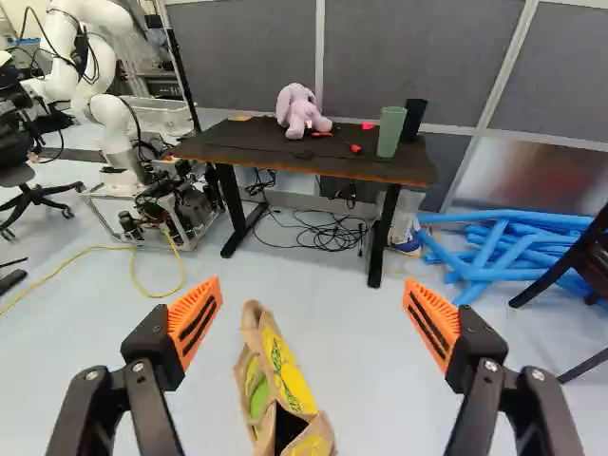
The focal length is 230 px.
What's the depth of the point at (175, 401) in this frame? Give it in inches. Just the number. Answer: 32.6
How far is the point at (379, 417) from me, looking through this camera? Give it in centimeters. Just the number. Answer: 80.1
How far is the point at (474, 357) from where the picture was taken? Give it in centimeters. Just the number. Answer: 11.3
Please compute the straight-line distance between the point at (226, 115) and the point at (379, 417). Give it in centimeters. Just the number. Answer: 174.6
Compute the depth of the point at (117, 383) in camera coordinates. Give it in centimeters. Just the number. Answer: 10.4
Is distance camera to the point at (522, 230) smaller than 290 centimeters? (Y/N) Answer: Y
